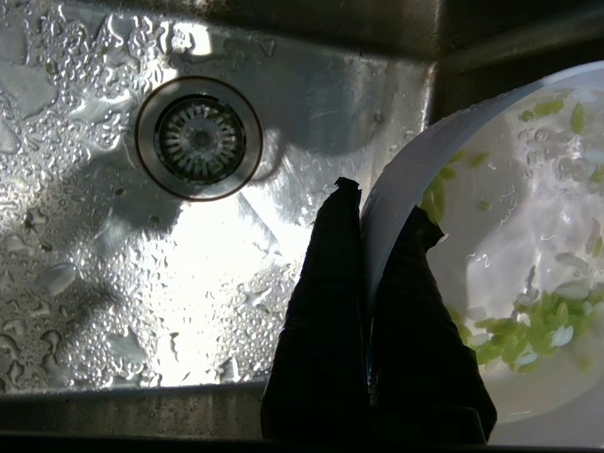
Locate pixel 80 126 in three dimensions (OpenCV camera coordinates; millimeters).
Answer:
(-201, -91, 382)

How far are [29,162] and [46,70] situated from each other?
0.083 m

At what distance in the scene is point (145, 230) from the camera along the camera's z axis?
419 mm

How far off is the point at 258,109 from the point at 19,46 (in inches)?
8.13

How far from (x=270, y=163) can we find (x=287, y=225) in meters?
0.069

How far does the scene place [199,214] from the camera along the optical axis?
0.428 m

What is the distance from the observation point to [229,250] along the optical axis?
1.450ft

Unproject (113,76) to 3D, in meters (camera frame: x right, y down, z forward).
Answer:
(-0.170, -0.136, 0.379)

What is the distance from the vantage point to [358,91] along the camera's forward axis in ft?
1.441

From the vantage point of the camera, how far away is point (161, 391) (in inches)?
17.76

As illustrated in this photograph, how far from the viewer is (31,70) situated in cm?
36.3

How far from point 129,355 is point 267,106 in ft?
0.978

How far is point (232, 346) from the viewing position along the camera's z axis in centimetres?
46.5

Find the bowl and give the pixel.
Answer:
(579, 251)

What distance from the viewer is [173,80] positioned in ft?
1.289
